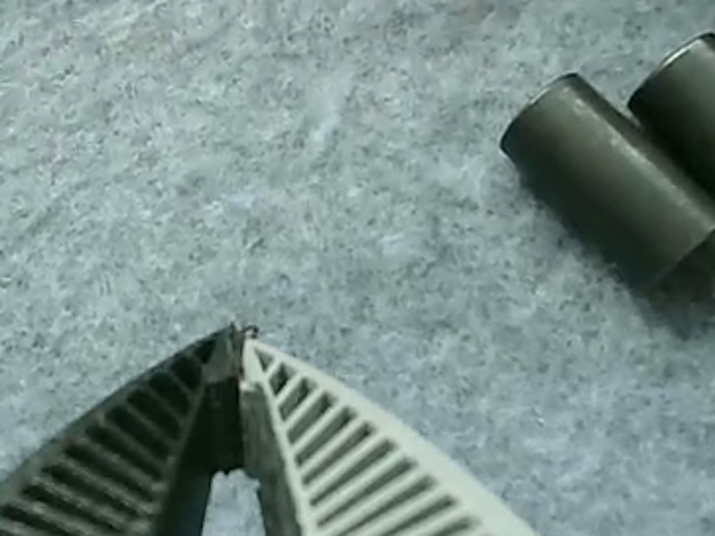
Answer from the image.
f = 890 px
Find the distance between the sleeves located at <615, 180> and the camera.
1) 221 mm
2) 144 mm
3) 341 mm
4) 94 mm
2) 144 mm

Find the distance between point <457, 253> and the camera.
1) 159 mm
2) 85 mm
1) 159 mm

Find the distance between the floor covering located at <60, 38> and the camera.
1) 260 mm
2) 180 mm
2) 180 mm

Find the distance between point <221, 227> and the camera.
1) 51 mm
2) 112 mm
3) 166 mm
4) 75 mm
3) 166 mm

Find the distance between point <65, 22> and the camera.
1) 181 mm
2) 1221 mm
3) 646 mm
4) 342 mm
1) 181 mm

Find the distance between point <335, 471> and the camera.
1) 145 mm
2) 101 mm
2) 101 mm

